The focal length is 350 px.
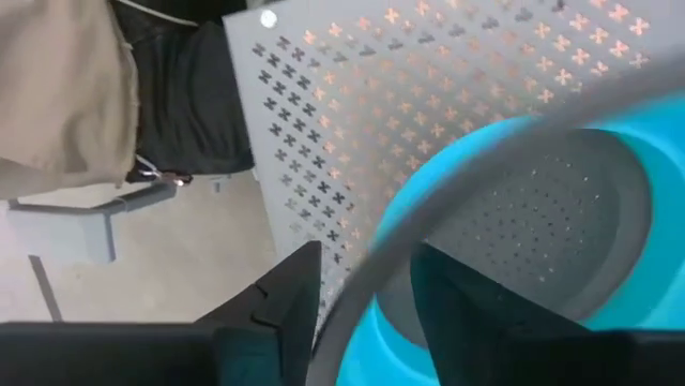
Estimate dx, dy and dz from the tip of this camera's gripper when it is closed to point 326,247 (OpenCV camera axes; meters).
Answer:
(-0.019, 0.014, 0.110)

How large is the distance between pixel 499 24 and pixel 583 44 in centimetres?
4.0

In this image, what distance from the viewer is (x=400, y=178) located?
20.2cm

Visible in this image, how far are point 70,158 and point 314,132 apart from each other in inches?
17.32

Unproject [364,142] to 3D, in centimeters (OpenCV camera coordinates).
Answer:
(1.4, -3.1, 20.1)

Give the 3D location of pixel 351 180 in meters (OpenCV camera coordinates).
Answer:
(0.007, -0.009, 0.207)

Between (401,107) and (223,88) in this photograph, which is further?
(223,88)

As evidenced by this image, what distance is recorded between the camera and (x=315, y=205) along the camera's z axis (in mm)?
215

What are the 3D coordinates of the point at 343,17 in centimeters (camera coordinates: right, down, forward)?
(0.2, -9.7, 18.9)

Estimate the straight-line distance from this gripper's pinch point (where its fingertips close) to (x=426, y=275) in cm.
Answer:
2.3

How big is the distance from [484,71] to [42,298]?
2.030m

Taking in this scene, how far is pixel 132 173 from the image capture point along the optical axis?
527 millimetres

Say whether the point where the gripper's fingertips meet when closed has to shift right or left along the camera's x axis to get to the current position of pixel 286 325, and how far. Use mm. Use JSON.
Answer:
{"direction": "left", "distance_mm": 20}

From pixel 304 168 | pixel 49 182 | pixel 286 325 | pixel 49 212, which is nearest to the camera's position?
pixel 286 325

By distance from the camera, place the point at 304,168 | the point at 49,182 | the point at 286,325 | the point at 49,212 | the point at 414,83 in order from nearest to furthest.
the point at 286,325 < the point at 414,83 < the point at 304,168 < the point at 49,182 < the point at 49,212

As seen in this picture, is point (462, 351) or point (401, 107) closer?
point (462, 351)

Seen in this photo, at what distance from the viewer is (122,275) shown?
1.316m

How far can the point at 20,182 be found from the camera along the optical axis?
474 mm

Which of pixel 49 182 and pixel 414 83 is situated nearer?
pixel 414 83

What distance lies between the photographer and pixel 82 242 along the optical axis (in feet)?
1.745

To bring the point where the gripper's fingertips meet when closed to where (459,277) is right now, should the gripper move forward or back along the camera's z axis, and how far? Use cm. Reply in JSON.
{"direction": "back", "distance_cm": 3.1}

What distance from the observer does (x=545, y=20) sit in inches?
6.54

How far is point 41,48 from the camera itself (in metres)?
0.437

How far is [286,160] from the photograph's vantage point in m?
0.214

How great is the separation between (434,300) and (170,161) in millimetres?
597

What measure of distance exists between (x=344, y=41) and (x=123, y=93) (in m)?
0.459

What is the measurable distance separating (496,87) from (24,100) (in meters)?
0.550
